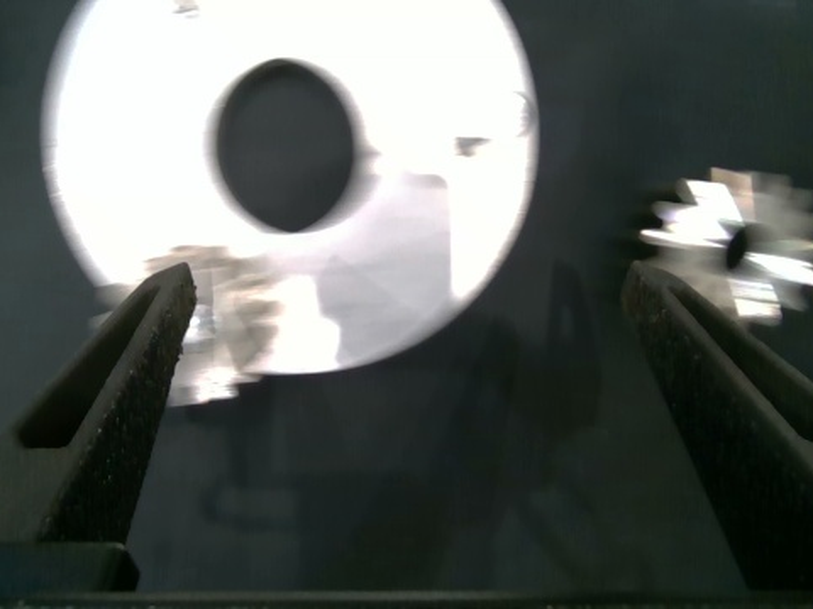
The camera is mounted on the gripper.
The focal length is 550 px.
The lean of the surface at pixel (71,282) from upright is 90°.
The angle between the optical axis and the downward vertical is 9°.
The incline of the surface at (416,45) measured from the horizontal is 0°.
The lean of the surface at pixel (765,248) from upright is 68°.
